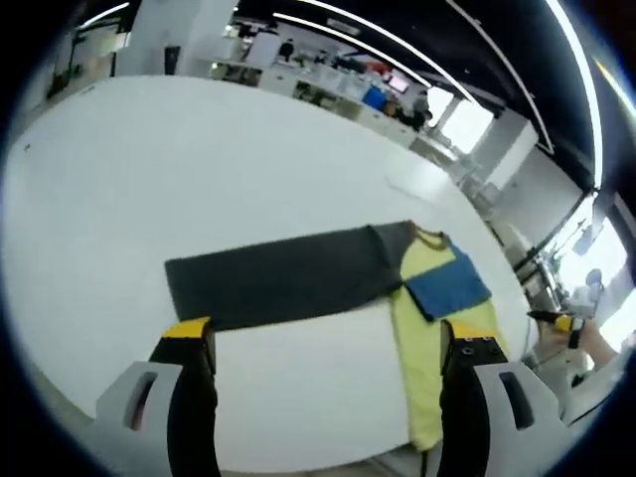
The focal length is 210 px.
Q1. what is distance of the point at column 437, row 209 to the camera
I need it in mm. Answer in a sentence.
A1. Relative to the camera, the point at column 437, row 209 sits at a depth of 637 millimeters.

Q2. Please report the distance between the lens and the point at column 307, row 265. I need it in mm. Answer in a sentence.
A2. Relative to the camera, the point at column 307, row 265 sits at a depth of 264 millimeters.

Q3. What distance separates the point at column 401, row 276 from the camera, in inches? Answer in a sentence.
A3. From the lens, the point at column 401, row 276 is about 12.8 inches away.

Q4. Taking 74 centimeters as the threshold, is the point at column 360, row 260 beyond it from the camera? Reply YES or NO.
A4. NO.

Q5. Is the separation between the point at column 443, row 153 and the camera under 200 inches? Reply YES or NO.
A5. YES.

